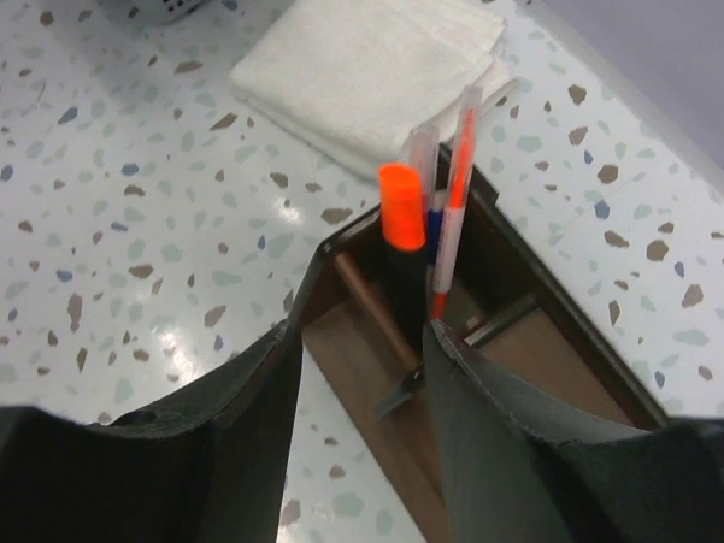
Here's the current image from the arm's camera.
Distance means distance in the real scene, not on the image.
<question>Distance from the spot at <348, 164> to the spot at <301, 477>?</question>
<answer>23.7 centimeters</answer>
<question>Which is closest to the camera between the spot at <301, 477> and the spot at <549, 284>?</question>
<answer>the spot at <549, 284></answer>
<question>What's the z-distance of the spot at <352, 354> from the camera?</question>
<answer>30.4 centimeters</answer>
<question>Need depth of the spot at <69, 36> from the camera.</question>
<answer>46.0 centimeters</answer>
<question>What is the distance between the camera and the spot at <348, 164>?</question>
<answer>38.1 centimeters</answer>
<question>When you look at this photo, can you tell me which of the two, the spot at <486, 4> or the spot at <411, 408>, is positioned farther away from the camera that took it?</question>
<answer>the spot at <486, 4></answer>
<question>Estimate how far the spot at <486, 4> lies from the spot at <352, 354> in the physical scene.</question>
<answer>35.0 centimeters</answer>
